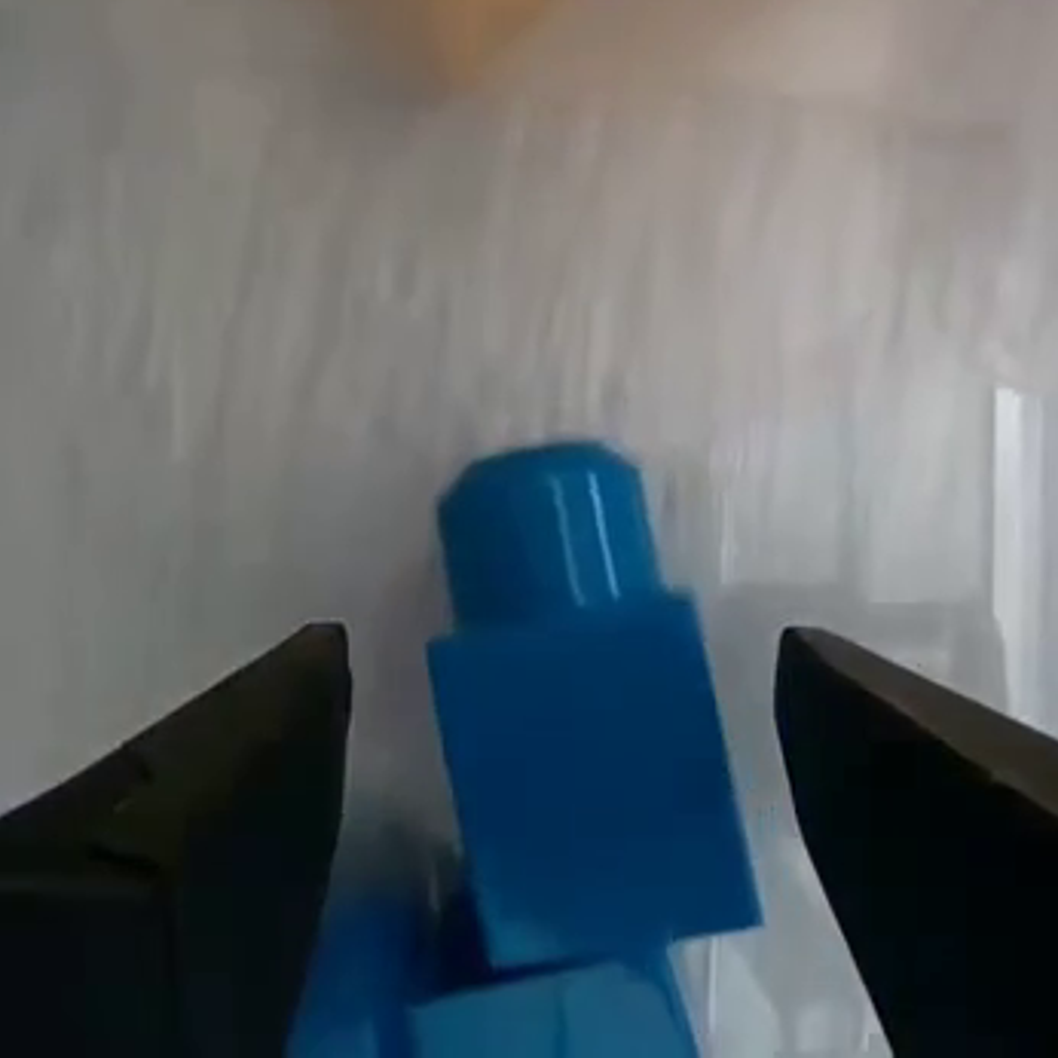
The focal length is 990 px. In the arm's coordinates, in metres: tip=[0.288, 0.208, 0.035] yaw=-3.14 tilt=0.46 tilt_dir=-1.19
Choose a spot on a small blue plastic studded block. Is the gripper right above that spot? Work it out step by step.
Small blue plastic studded block: at (570, 671)
Where the gripper would land: (574, 666)
Offset right in the image ~ 0.000 m
Offset up in the image ~ -0.001 m
Image right, in the arm's axes = (cos(yaw), sin(yaw)) = (cos(-3.14), sin(-3.14)) = (-1.000, -0.002)
Image up, in the arm's axes = (-sin(yaw), cos(yaw)) = (0.002, -1.000)
Move = offset right * image right + offset up * image up = 0.000 * (-1.000, -0.002) + (-0.001) * (0.002, -1.000) = (0.000, 0.001) m
Target = tip + move = (0.288, 0.208) + (0.000, 0.001) = (0.288, 0.209) m
Length of the move = sqrt(0.000**2 + 0.001**2) = 0.001 m
Lined up (within 0.02 m)? 0.001 < 0.02, so yes
